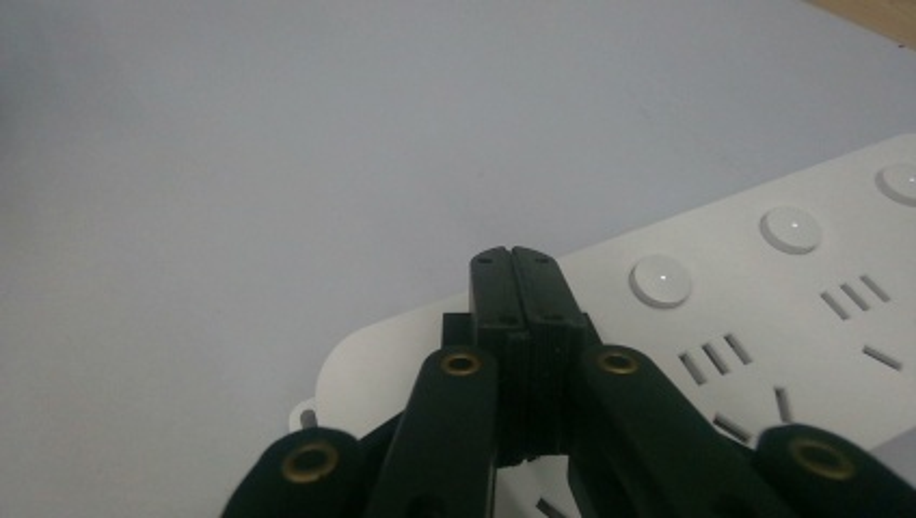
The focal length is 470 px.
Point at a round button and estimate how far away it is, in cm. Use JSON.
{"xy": [659, 277], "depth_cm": 11.8}
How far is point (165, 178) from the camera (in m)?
0.187
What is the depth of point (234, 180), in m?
0.185
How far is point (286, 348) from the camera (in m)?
0.145
